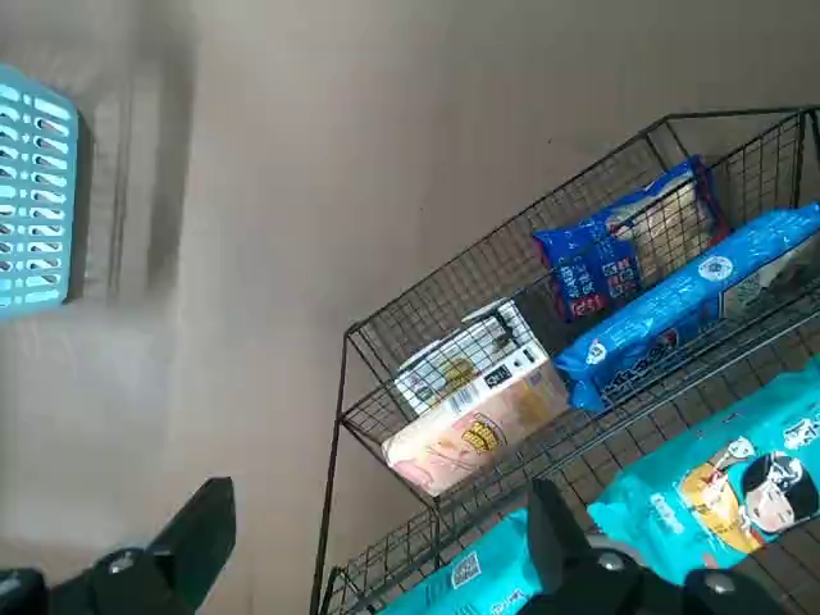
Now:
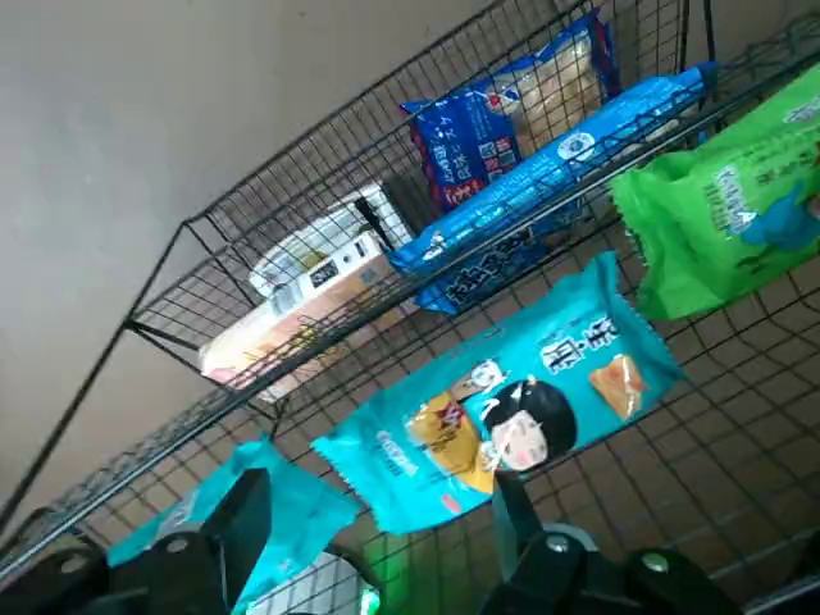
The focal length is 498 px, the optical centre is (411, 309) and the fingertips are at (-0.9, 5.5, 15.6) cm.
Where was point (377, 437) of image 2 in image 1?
[651, 500]
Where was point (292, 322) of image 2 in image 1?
[469, 419]
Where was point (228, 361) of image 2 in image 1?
[411, 455]
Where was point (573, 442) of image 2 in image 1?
[814, 508]
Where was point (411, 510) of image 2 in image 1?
[678, 566]
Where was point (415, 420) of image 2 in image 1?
[685, 485]
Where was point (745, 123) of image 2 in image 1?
out of view
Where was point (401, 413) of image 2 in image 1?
[667, 480]
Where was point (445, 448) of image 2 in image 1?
[710, 510]
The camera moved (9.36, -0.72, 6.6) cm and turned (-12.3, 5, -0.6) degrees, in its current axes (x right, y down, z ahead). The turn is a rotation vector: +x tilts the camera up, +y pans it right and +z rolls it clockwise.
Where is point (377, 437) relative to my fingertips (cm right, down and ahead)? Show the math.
Same point in image 1: (651, 500)
Lens distortion: small
Without the rotation = (651, 500) rotated by (12.3, -5, 0.6) degrees = (587, 383)
Parallax in x = 587 - 377 = 210 px
Pixels from centre = 587 - 411 = 176 px
Depth = (focal length * move right - pixels from centre * move ahead) / parallax = (498 * 9.36 - 176 * 6.6) / 210 = (4661.28 - 1161.6) / 210 = 3499.68 / 210 = 16.7 cm
Right of the camera = (x - centre x) * depth / focal length = (377 - 411) * 16.7 / 498 = -1.1 cm
Down from the camera = (y - centre y) * depth / focal length = (437 - 309) * 16.7 / 498 = 4.3 cm
From the fingertips = (right, down, depth) - fingertips = (-1.1, 4.3, 16.7) - (-0.9, 5.5, 15.6) = (-0.2, -1.2, 1.1) cm
Between the fingers? maybe
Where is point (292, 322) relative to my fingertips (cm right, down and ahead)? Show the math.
Same point in image 1: (469, 419)
Lens distortion: small
Without the rotation = (469, 419) rotated by (12.3, -5, 0.6) degrees = (424, 310)
Parallax in x = 424 - 292 = 132 px
Pixels from centre = 424 - 411 = 13 px
Depth = (focal length * move right - pixels from centre * move ahead) / parallax = (498 * 9.36 - 13 * 6.6) / 132 = (4661.28 - 85.8) / 132 = 4575.48 / 132 = 34.7 cm
Right of the camera = (x - centre x) * depth / focal length = (292 - 411) * 34.7 / 498 = -8.3 cm
Down from the camera = (y - centre y) * depth / focal length = (322 - 309) * 34.7 / 498 = 0.9 cm
From the fingertips = (right, down, depth) - fingertips = (-8.3, 0.9, 34.7) - (-0.9, 5.5, 15.6) = (-7.4, -4.6, 19.1) cm
Between the fingers? no
